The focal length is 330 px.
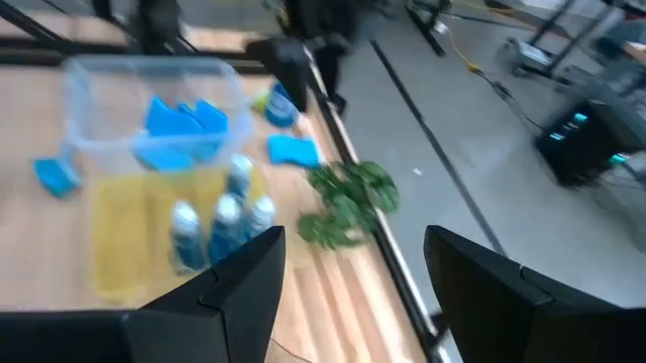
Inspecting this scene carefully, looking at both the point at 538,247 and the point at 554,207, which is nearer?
the point at 538,247

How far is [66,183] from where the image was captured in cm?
51.8

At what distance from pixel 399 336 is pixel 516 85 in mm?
3381

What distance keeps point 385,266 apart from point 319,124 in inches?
14.80

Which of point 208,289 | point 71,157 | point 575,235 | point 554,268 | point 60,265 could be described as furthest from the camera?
point 575,235

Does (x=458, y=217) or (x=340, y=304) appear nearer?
(x=340, y=304)

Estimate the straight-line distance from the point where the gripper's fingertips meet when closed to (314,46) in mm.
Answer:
343

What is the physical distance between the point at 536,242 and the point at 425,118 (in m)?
1.109

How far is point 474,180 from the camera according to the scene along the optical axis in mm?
2195

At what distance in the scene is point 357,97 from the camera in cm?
234.0

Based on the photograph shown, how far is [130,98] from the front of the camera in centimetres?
67.8

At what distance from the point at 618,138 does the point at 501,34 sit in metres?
2.257

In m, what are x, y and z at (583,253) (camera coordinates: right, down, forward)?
(1.650, 0.468, 2.100)

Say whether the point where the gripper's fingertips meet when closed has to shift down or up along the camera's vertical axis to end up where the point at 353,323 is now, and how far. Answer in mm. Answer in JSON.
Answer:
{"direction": "down", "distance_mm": 221}

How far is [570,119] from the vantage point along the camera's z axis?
2.415 m

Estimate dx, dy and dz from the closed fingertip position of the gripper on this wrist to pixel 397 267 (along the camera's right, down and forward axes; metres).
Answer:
(0.118, 0.146, 0.514)

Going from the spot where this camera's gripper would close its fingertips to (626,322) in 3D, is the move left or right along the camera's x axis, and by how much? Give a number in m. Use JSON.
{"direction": "right", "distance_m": 0.028}

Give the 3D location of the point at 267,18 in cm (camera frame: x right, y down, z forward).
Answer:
(-48.7, -128.7, 256.7)

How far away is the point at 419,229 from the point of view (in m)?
1.816

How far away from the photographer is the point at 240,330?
6.6 centimetres

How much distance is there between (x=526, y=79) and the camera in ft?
10.966

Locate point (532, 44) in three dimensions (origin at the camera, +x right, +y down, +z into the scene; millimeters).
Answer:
(2146, -1450, 3429)

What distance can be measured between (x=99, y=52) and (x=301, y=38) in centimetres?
59.6

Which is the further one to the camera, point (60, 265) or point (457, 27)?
point (457, 27)

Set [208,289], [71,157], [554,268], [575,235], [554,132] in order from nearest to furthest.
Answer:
[208,289] → [71,157] → [554,268] → [575,235] → [554,132]

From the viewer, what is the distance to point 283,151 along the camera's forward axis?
2.301 feet

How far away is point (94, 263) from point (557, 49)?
4.636 meters
